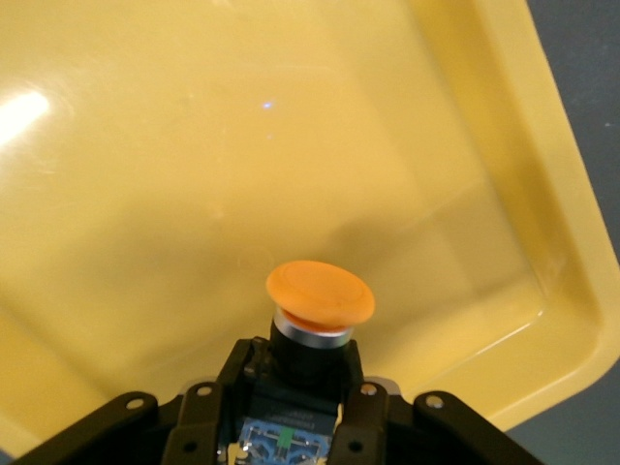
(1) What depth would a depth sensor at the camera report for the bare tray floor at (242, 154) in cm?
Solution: 15.5 cm.
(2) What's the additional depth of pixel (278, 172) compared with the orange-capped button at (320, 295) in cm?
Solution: 2.8 cm.
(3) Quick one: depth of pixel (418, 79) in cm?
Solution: 15.1 cm.
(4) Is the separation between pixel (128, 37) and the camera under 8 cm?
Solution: No.
